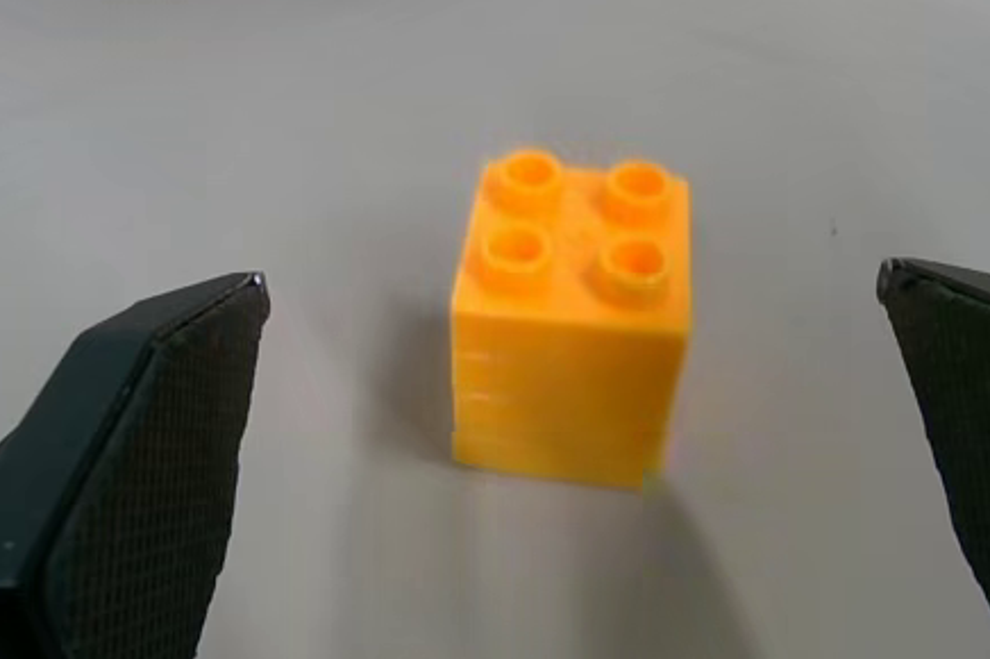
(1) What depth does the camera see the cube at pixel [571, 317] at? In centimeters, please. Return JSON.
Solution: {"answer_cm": 11.5}
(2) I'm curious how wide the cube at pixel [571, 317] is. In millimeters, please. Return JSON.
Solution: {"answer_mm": 31}
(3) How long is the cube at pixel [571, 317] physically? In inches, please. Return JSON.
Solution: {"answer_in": 1.8}
